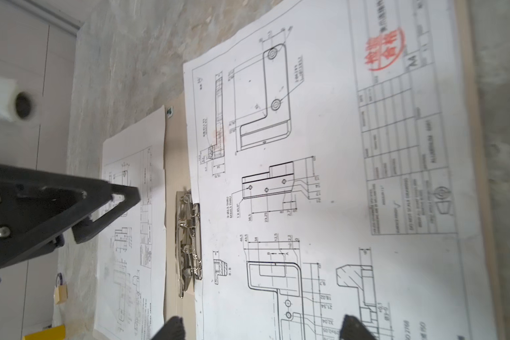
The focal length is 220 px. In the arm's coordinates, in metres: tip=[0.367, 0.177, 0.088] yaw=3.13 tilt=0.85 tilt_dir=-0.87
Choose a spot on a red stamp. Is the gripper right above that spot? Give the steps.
Red stamp: at (384, 47)
Going straight down, the gripper lands at: (322, 290)
Gap right in the image ≈ 0.047 m
Gap up in the image ≈ 0.141 m
Image right, in the arm's axes = (cos(yaw), sin(yaw)) = (cos(3.13), sin(3.13)) = (-1.000, 0.012)
Image up, in the arm's axes = (-sin(yaw), cos(yaw)) = (-0.012, -1.000)
Move = gap right * image right + gap up * image up = 0.047 * (-1.000, 0.012) + 0.141 * (-0.012, -1.000) = (-0.049, -0.140) m
Target = tip + move = (0.367, 0.177) + (-0.049, -0.140) = (0.318, 0.037) m
Distance to move = sqrt((-0.049)^2 + (-0.140)^2) = 0.148 m
Lined up (within 0.02 m)? 0.148 >= 0.02, so no
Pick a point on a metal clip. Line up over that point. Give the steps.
Metal clip: at (187, 216)
Going straight down, the gripper lands at: (322, 290)
Gap right in the image ≈ -0.148 m
Gap up in the image ≈ 0.052 m
Image right, in the arm's axes = (cos(yaw), sin(yaw)) = (cos(3.13), sin(3.13)) = (-1.000, 0.012)
Image up, in the arm's axes = (-sin(yaw), cos(yaw)) = (-0.012, -1.000)
Move = gap right * image right + gap up * image up = -0.148 * (-1.000, 0.012) + 0.052 * (-0.012, -1.000) = (0.147, -0.054) m
Target = tip + move = (0.367, 0.177) + (0.147, -0.054) = (0.514, 0.123) m
Distance to move = sqrt(0.147^2 + (-0.054)^2) = 0.157 m
Lined up already (within 0.02 m)? 0.157 >= 0.02, so no
